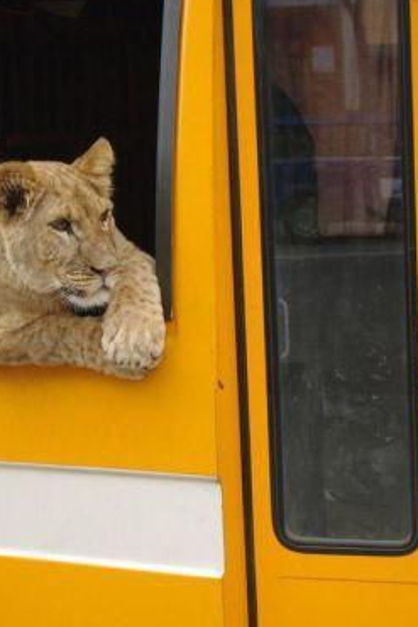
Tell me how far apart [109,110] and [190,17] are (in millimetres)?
1513

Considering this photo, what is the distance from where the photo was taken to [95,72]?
7.26 meters

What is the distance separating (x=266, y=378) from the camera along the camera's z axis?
592cm

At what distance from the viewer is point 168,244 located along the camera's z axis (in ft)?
19.2

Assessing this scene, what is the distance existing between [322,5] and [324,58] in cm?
12

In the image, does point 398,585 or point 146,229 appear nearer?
point 398,585

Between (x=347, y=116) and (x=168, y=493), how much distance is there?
0.96m

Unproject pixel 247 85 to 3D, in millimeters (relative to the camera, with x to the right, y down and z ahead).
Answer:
(86, -505, 5803)

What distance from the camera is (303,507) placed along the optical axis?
5956 mm

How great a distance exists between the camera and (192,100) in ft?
18.9

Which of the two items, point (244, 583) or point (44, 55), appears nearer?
point (244, 583)

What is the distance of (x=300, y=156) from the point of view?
19.1 feet

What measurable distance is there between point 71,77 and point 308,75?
61.7 inches

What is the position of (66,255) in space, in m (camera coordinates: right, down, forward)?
(-0.33, -0.14, 6.11)

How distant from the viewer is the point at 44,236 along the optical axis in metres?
6.12

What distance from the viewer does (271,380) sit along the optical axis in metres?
5.92

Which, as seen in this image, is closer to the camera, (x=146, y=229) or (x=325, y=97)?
(x=325, y=97)

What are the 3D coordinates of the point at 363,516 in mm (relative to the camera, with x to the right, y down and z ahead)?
(347, 455, 5869)

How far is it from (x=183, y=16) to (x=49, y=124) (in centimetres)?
129

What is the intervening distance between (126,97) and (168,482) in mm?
1638

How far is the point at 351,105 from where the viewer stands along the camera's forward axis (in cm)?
571
